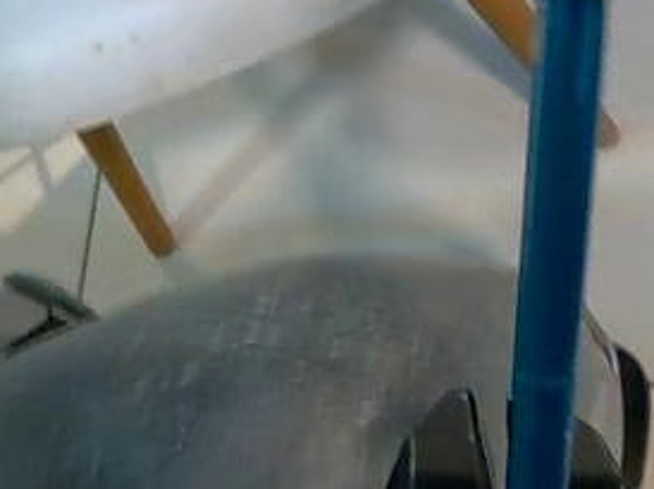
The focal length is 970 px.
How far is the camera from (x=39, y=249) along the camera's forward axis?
816mm

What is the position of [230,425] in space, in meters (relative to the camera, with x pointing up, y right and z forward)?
(-0.020, -0.011, 0.108)

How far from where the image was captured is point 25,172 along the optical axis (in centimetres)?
83.3

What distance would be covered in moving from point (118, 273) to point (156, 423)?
2.273 ft

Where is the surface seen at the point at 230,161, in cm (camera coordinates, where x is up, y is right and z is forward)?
(6.4, -7.3, 75.5)

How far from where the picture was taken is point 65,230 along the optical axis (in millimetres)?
810

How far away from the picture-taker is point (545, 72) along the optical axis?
66 mm

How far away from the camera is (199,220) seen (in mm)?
765

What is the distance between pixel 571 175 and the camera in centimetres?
6.8

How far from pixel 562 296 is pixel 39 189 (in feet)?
2.626

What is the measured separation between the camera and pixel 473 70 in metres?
0.697

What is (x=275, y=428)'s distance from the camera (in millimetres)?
107

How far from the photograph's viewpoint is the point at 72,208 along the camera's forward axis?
0.811m

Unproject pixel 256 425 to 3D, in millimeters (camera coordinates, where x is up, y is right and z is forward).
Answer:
(-20, -8, 108)
